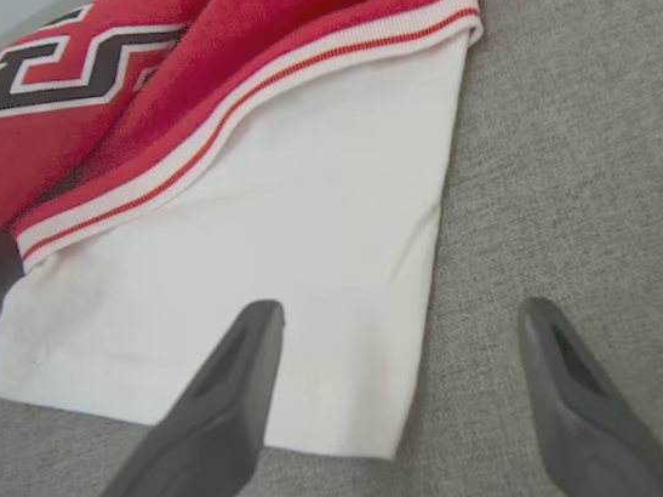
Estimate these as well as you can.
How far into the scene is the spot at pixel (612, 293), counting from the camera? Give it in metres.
About 0.108 metres
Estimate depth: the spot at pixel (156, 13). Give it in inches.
About 8.1 inches
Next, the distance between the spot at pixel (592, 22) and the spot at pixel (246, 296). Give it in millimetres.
About 114 millimetres
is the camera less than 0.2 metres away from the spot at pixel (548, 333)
Yep
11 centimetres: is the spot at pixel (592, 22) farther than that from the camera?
Yep
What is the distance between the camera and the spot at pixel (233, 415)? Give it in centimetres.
About 8.7 centimetres
